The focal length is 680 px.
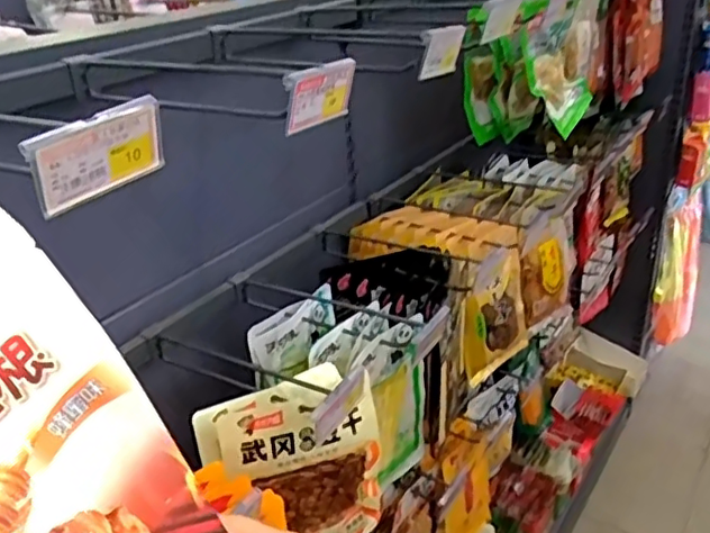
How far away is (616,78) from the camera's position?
51.17 inches

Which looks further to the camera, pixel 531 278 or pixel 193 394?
pixel 531 278

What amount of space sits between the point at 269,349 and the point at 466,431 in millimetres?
451

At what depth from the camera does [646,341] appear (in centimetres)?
191.0

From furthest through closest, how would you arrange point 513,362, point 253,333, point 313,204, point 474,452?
1. point 513,362
2. point 474,452
3. point 313,204
4. point 253,333

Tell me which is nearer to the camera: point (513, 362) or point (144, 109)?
point (144, 109)

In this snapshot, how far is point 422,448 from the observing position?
0.967 meters

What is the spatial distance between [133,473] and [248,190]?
2.049 ft

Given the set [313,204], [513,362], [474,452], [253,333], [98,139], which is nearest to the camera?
[98,139]

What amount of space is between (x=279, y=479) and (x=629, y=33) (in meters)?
1.064

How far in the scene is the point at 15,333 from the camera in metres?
0.259

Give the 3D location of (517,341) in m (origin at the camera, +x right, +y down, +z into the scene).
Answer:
(0.275, 0.126, 1.145)

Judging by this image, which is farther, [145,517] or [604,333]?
[604,333]

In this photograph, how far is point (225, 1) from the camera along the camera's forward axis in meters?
1.147

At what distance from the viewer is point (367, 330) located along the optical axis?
2.798 feet

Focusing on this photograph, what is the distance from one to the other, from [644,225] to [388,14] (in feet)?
2.985

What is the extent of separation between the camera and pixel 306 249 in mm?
994

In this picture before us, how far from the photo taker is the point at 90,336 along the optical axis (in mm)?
276

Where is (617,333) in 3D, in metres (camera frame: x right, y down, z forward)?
(0.725, 0.185, 1.872)

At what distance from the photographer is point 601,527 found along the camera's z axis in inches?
64.86

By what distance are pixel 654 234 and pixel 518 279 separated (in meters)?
0.717

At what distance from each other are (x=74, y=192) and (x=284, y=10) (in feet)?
1.848

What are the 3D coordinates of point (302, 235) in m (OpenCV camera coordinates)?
(-0.076, -0.045, 0.983)
